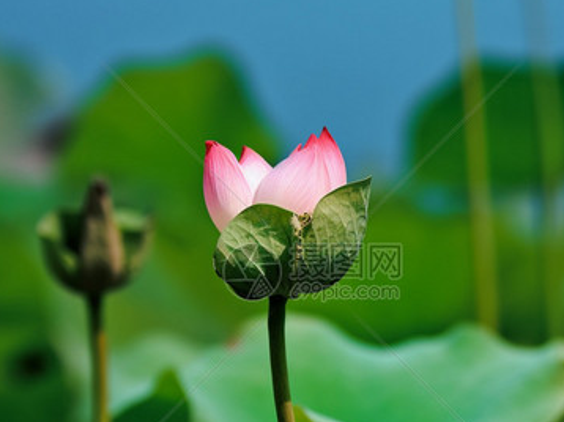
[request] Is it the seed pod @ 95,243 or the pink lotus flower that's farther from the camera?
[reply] the seed pod
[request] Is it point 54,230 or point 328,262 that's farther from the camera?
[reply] point 54,230
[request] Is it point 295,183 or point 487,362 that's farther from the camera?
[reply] point 487,362
